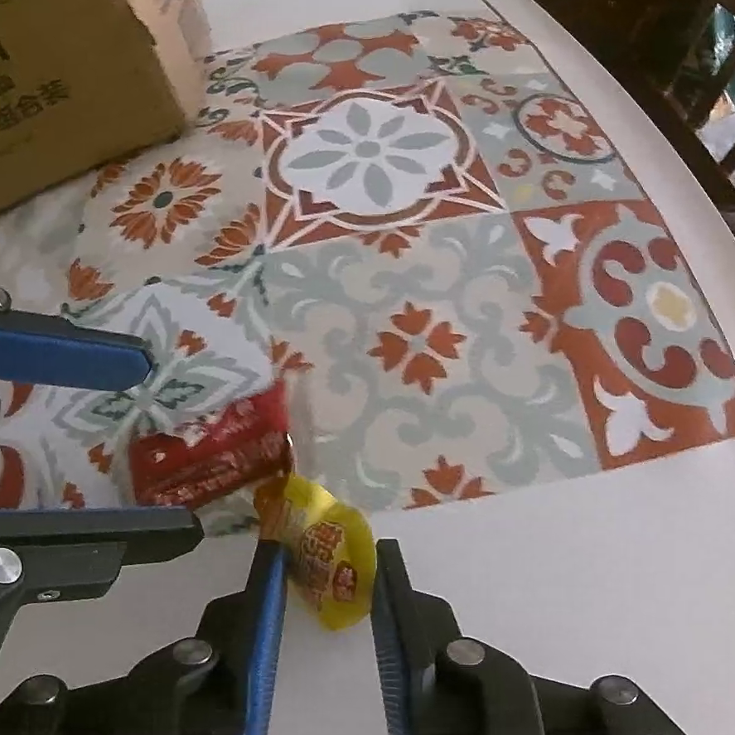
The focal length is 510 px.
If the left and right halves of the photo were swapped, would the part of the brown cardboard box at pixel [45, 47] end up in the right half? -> Yes
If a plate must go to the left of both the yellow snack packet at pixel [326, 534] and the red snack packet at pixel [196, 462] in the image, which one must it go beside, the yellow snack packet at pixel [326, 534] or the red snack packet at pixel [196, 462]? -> The red snack packet
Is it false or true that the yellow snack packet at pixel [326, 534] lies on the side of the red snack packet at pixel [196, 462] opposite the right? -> False
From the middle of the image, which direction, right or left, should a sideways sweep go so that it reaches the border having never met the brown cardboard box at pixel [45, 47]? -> Right
